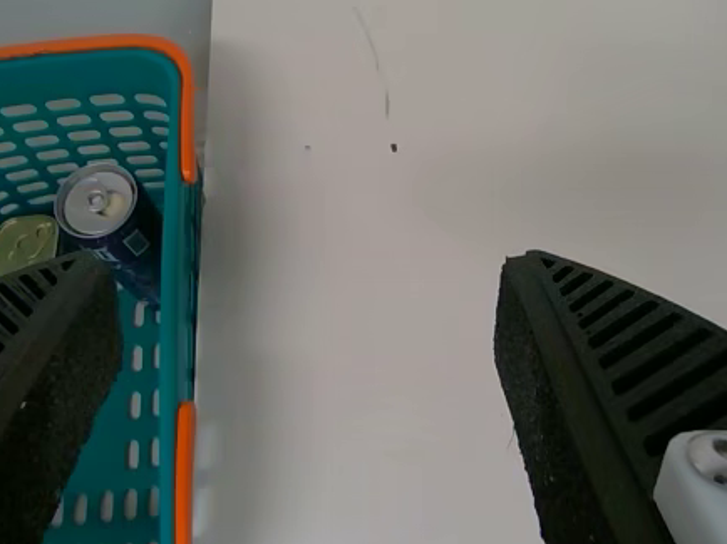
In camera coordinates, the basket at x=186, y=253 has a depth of 370 millimeters.
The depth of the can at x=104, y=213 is 413 millimeters.
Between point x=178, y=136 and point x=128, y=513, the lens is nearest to point x=178, y=136.
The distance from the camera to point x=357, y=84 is 452 millimeters.
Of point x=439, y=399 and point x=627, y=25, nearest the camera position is point x=439, y=399.
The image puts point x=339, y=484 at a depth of 363 millimeters.
